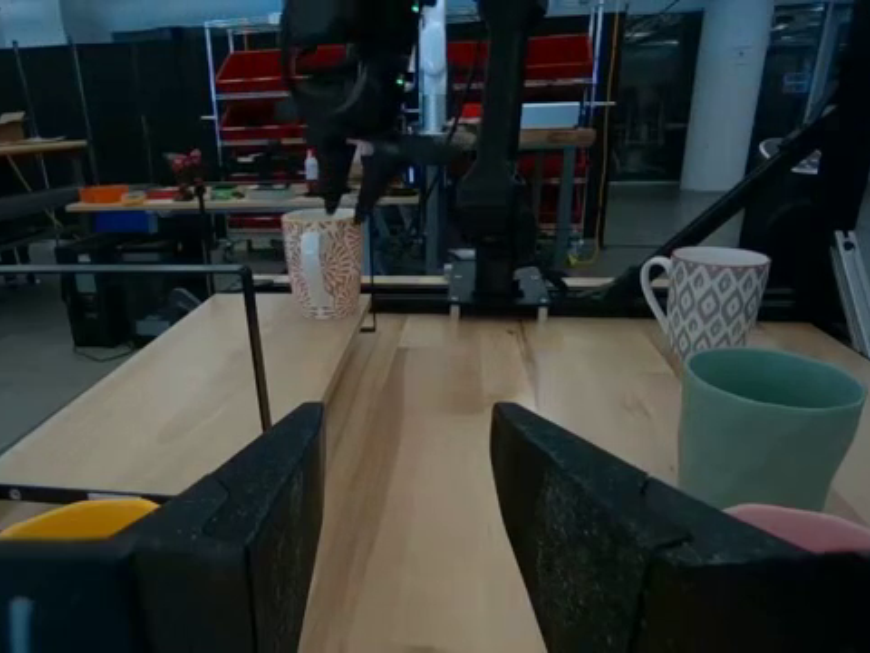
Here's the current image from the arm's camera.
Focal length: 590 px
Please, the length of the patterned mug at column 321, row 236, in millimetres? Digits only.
111
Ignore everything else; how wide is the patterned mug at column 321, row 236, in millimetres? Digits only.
76
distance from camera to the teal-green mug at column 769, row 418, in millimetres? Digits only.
305
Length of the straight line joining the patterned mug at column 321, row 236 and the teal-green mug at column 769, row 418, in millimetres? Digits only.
395
